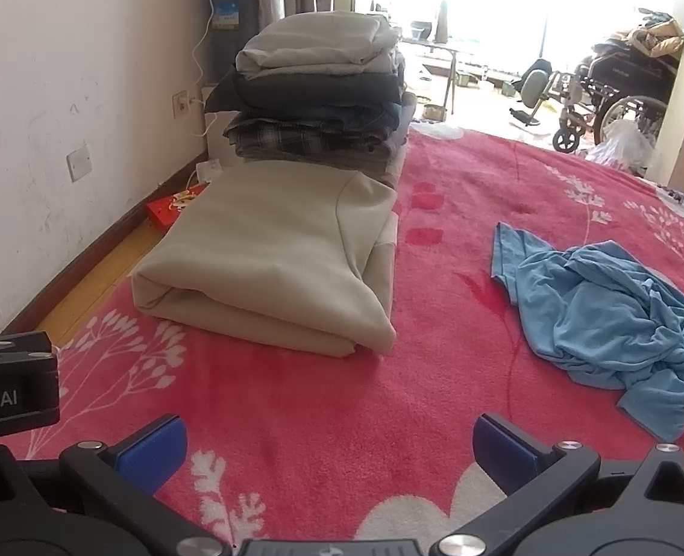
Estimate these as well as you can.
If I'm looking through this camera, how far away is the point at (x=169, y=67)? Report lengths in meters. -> 1.346 m, roughly.
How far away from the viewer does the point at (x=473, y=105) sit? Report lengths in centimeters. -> Somewhere near 242.1 cm.
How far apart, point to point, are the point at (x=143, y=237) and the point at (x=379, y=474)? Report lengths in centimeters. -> The distance is about 129.2 cm.
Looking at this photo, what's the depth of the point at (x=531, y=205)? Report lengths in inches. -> It's roughly 25.2 in from the lens.
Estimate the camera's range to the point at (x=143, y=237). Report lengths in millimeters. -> The point at (x=143, y=237) sits about 1373 mm away.
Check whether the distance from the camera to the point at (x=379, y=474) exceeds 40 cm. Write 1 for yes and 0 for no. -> 0
